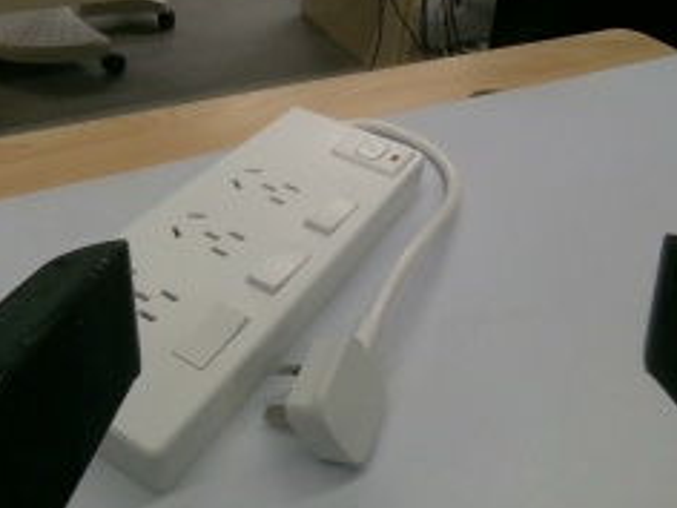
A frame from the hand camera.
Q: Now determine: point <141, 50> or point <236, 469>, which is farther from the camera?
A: point <141, 50>
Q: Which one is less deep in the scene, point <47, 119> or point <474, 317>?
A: point <474, 317>
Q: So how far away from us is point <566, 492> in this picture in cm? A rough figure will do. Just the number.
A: 23
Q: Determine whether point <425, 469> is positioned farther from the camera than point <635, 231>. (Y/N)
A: N
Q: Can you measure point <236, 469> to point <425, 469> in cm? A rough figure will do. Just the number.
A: 7
